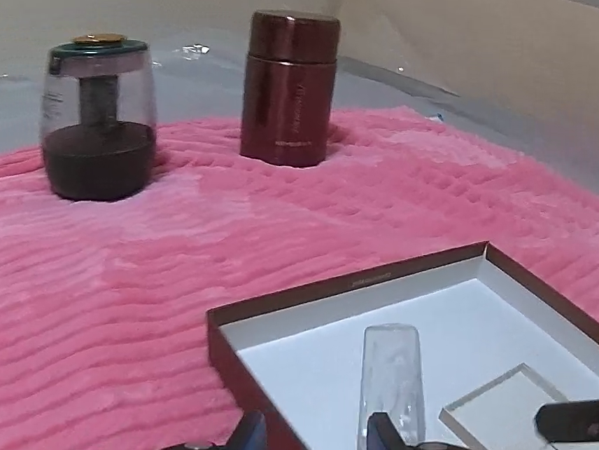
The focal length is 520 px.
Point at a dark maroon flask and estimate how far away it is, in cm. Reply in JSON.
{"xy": [291, 90], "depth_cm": 58.6}
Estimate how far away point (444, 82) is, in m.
1.147
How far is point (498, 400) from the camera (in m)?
0.321
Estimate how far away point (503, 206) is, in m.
0.590
